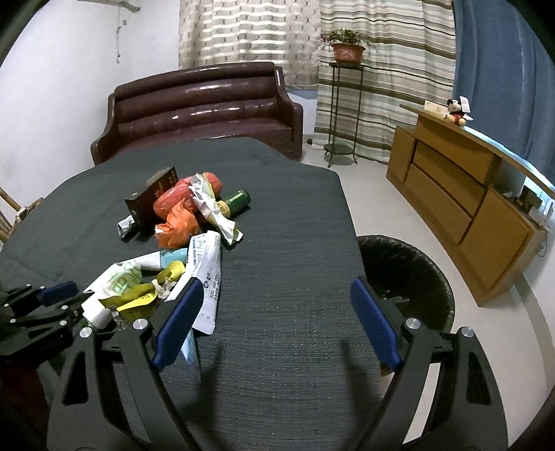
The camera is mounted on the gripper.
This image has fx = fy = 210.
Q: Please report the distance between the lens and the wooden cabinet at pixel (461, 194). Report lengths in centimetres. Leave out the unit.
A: 78.1
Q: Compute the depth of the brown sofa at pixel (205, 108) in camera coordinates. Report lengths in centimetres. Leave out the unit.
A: 174.8
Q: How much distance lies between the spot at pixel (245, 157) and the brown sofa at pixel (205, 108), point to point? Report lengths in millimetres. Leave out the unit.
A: 1738
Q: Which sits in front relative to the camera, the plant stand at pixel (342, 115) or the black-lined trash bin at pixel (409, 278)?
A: black-lined trash bin
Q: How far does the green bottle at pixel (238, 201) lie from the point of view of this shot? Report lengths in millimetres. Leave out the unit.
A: 249
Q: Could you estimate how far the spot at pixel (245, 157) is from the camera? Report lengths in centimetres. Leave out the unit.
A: 45.0
